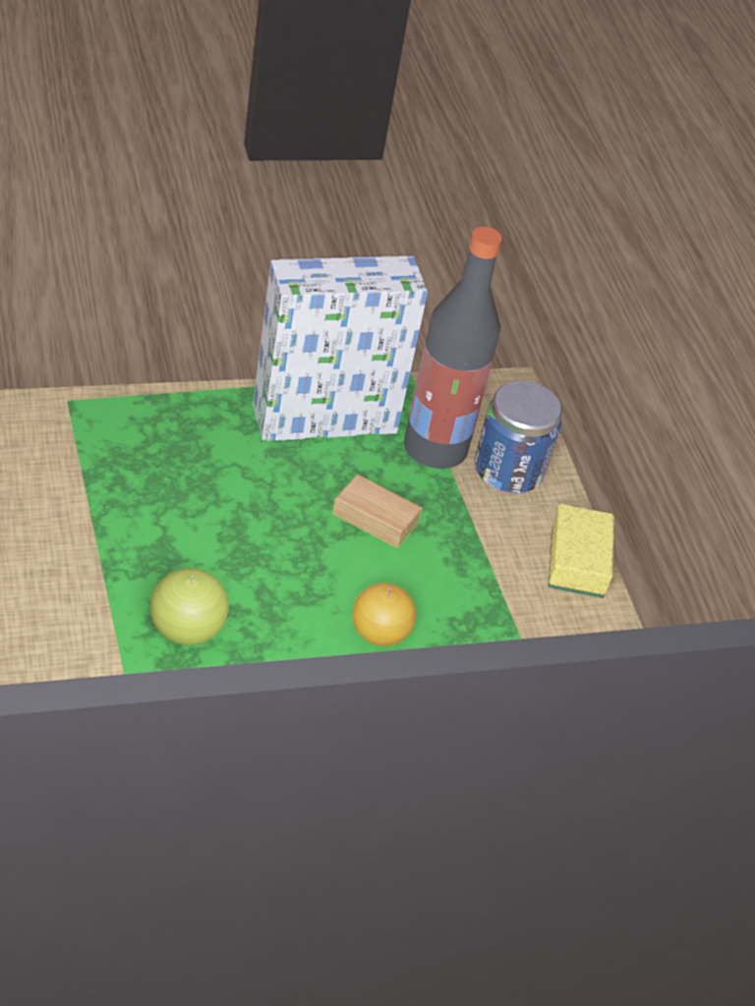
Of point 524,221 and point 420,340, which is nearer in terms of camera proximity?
point 420,340

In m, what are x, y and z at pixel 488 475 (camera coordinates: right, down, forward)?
(0.125, -0.032, 1.828)

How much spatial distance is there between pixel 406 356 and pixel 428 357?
41mm

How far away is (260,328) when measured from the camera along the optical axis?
3042mm

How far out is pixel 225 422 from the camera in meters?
1.847

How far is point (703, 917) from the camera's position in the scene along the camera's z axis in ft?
4.015

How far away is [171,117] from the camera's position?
3.478m

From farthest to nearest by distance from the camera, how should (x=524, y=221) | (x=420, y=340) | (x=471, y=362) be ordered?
1. (x=524, y=221)
2. (x=420, y=340)
3. (x=471, y=362)

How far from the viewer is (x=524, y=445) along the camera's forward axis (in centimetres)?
177.8

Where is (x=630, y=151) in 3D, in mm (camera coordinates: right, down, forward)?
(569, -790, 3651)

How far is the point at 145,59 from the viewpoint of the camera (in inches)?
142.45

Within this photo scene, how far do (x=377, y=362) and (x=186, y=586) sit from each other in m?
0.364

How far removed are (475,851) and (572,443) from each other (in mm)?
1932

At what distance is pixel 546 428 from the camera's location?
5.811 feet

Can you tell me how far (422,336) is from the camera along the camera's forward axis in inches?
121.91

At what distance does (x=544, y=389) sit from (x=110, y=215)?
1.633 m

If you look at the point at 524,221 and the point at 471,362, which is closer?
the point at 471,362
